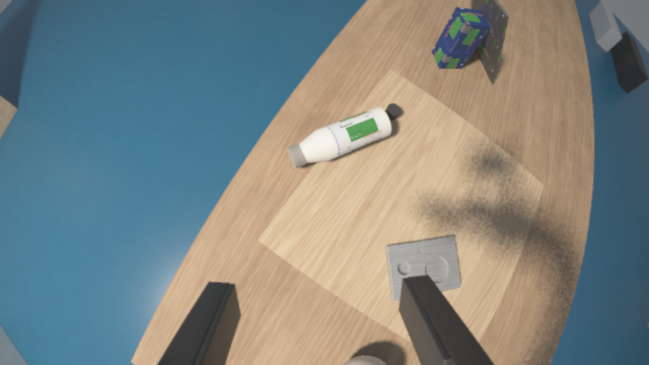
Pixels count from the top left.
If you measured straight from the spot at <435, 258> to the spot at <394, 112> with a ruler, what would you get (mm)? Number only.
218
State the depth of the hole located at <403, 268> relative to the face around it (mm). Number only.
8
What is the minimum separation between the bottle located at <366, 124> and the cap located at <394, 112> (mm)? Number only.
20
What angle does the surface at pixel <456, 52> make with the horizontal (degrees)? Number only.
90
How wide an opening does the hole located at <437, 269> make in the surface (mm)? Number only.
37
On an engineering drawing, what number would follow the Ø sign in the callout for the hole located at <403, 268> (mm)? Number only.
18
